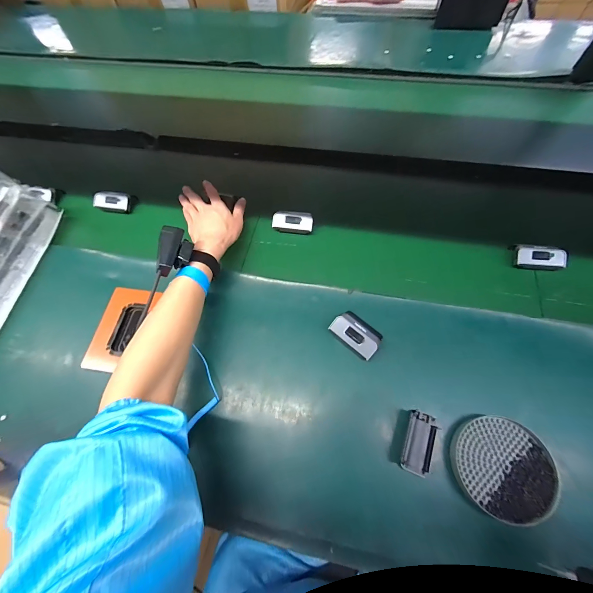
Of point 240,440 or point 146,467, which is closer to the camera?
point 146,467

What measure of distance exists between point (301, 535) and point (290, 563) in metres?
0.10

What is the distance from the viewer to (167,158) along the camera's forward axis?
2.189ft

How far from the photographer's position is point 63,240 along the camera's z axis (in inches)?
22.27

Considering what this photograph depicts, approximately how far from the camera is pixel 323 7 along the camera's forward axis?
0.93 m

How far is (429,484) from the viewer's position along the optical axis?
364mm

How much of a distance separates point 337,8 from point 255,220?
0.88 m

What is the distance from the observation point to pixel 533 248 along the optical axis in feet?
1.53

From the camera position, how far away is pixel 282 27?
988 millimetres

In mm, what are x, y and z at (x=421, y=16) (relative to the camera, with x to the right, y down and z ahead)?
(395, -886, 881)

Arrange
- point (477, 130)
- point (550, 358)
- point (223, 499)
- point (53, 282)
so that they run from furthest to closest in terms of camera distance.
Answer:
point (477, 130) → point (53, 282) → point (550, 358) → point (223, 499)

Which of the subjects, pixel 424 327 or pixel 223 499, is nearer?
pixel 223 499

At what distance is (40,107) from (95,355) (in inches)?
53.60

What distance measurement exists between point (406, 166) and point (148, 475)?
68.2cm

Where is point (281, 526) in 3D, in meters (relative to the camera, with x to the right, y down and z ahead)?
(-0.019, 0.292, 0.353)

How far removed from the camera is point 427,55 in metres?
0.78

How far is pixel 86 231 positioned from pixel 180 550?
0.61 m

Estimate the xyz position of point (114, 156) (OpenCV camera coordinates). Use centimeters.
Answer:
(-45.2, -34.7, 69.0)

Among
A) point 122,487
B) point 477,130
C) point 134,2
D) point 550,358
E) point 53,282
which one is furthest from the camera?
point 134,2

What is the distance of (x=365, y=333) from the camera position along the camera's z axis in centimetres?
41.5

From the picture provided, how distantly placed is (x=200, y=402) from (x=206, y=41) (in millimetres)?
1335

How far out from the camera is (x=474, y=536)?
0.34 meters
